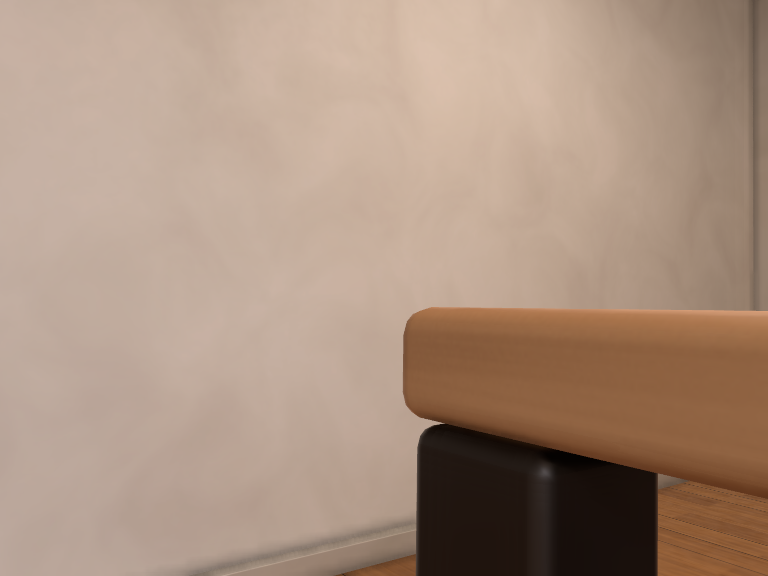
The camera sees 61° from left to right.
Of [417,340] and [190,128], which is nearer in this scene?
[417,340]

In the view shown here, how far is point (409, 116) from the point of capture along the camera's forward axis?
212.0 cm

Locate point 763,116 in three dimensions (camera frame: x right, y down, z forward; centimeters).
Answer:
(202.1, -91.3, 344.5)

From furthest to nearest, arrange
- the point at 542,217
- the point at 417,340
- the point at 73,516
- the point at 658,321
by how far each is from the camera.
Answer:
the point at 542,217, the point at 73,516, the point at 417,340, the point at 658,321

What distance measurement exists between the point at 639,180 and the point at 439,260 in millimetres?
1227

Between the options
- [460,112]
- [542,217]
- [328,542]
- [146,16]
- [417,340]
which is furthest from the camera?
[542,217]

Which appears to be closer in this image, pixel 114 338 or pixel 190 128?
pixel 114 338

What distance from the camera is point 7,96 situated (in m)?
1.45

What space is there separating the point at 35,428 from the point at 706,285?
2949 mm

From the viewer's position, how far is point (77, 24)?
1541mm

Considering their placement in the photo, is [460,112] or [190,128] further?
[460,112]

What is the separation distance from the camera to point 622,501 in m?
0.20

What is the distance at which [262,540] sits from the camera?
179.5 centimetres

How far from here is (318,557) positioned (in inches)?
72.42

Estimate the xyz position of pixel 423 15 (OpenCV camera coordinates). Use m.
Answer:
(0.132, -0.911, 2.162)

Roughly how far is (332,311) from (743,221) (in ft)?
8.39

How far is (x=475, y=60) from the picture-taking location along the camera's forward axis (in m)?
2.30

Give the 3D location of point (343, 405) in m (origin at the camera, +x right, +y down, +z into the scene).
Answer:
(-0.122, 0.355, 1.955)

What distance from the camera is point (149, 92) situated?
1636 millimetres

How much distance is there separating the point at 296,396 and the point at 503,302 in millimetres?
887

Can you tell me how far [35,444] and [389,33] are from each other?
1.55 m

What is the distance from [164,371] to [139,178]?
0.49 metres

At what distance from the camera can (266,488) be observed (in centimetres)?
180.4
